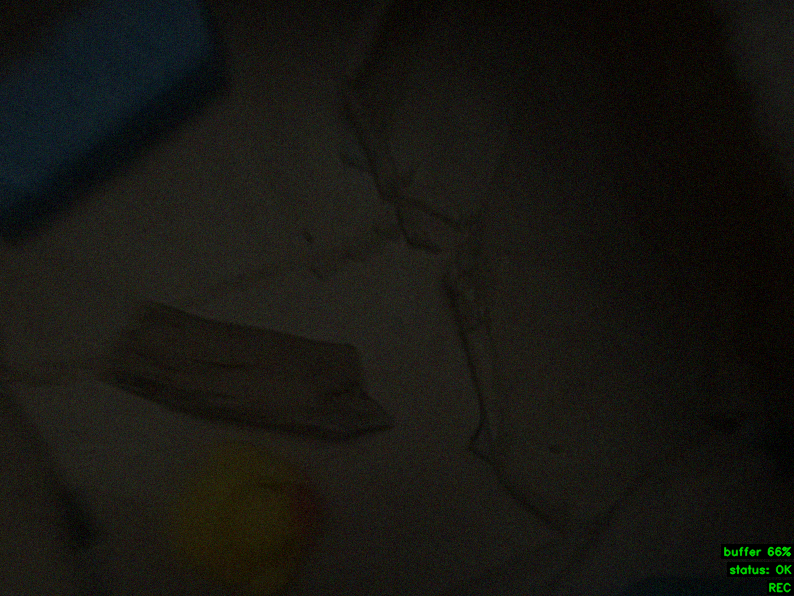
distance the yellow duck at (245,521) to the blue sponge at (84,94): 4 in
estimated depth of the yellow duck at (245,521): 6 in
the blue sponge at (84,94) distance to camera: 6 in
